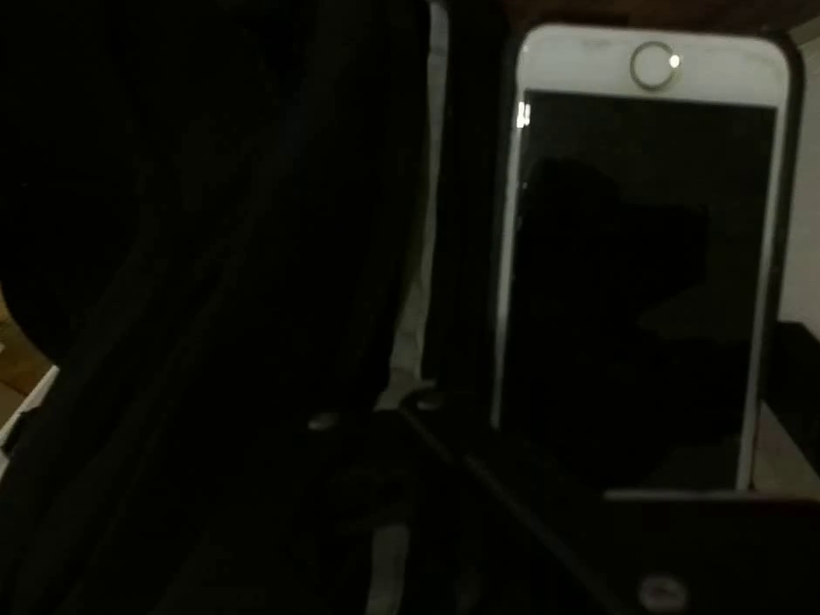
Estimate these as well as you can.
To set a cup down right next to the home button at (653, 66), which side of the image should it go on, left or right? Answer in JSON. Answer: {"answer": "right"}
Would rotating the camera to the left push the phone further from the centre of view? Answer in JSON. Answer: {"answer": "yes"}
